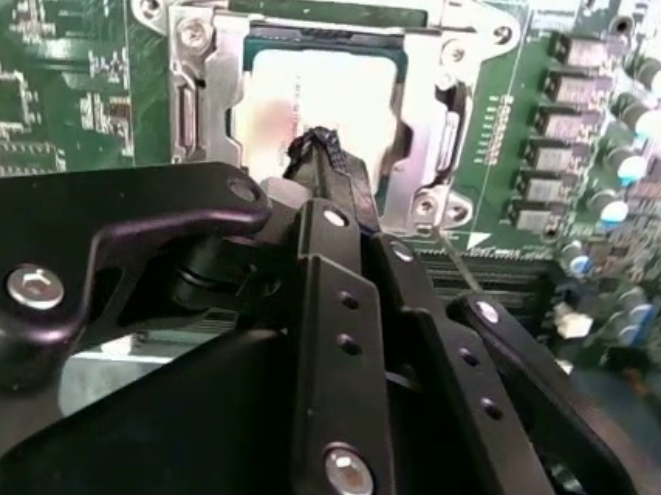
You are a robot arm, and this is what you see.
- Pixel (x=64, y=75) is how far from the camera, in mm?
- The depth is 166 millimeters.
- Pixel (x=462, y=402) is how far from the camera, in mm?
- The depth is 86 millimeters.
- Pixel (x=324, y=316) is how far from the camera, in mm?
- The depth is 87 millimeters.
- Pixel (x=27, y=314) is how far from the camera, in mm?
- The depth is 66 millimeters.
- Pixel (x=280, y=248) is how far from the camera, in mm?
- The depth is 114 millimeters.
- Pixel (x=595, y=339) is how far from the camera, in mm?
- The depth is 232 millimeters.
